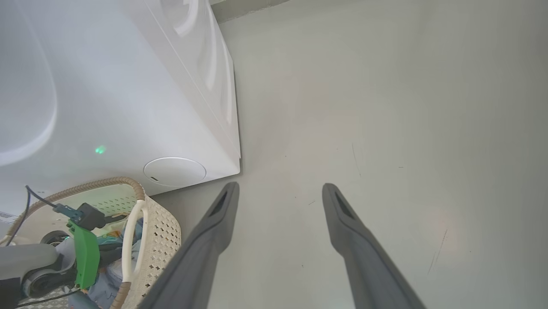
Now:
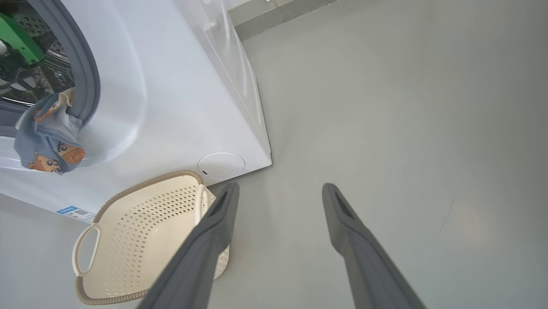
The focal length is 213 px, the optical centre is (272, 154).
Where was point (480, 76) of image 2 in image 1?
[482, 90]
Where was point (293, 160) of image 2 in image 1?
[266, 169]
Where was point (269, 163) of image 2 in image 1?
[236, 171]
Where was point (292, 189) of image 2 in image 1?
[261, 205]
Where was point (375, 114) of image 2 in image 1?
[363, 122]
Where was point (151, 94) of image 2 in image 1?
[60, 78]
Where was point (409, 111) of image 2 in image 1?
[401, 123]
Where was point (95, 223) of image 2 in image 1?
[10, 236]
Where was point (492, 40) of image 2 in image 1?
[496, 52]
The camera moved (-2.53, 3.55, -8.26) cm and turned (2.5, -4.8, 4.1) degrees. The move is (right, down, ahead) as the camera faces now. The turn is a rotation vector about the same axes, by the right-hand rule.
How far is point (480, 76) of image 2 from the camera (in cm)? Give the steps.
Same point in image 1: (482, 90)
Lens distortion: too large to triangulate
Estimated depth: about 47.8 cm
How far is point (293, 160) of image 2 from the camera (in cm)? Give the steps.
Same point in image 1: (266, 169)
Lens distortion: small
Without the rotation = (266, 169) rotated by (-2.5, 4.8, -4.1) degrees = (285, 178)
Disparity in y = 178 - 160 = 18 px
Pixels from centre = 178 - 154 = 24 px
Depth = (focal length * move down - pixels from centre * move ahead) / disparity = (213 * 3.55 - 24 * (-8.26)) / 18 = (756.15 - (-198.24)) / 18 = 954.39 / 18 = 53.0 cm
